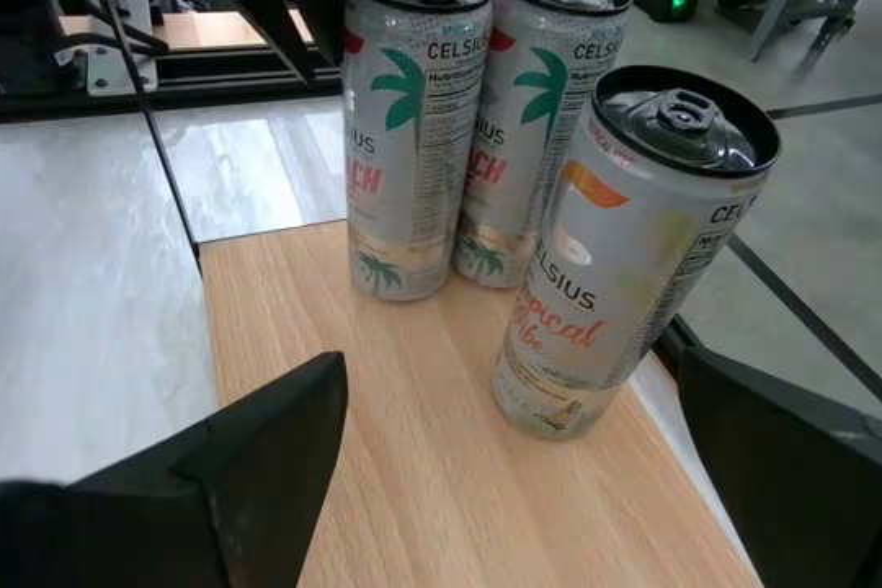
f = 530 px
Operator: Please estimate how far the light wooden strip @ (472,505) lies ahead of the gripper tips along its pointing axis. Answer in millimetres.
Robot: 86
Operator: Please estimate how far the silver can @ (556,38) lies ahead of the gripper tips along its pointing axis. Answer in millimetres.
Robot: 128
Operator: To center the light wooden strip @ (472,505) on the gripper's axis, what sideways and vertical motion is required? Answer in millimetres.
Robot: left by 7 / down by 110
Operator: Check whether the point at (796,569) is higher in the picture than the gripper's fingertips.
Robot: no
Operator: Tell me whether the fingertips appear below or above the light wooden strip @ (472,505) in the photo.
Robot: above
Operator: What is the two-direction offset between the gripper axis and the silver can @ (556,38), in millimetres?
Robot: right by 25 / up by 76
